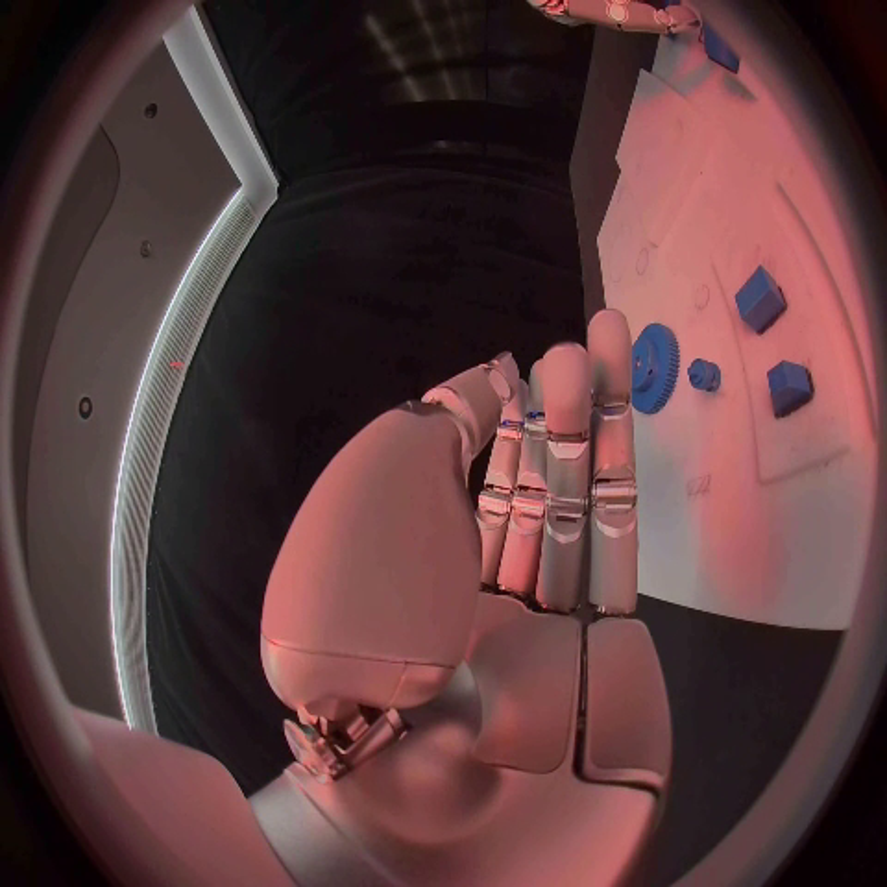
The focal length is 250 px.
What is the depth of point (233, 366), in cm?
73.7
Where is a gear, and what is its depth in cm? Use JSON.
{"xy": [651, 363], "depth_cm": 14.9}
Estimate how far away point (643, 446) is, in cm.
17.5
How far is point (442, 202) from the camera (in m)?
0.768
